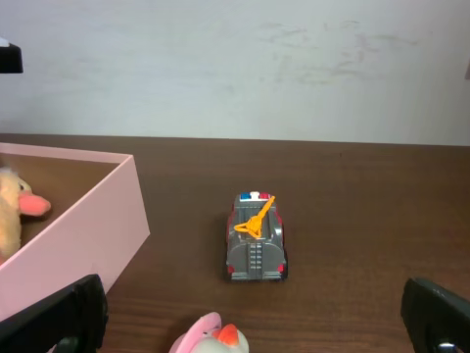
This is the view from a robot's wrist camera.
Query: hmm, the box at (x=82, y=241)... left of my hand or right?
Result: left
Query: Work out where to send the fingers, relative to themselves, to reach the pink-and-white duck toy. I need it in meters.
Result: left 0.036 meters, then down 0.124 meters, then forward 0.081 meters
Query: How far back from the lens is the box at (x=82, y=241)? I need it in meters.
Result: around 0.256 meters
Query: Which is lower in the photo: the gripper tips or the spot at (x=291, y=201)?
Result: the gripper tips
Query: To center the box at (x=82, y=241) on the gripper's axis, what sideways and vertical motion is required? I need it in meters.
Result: left 0.143 meters, then down 0.084 meters
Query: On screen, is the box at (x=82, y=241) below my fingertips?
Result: no
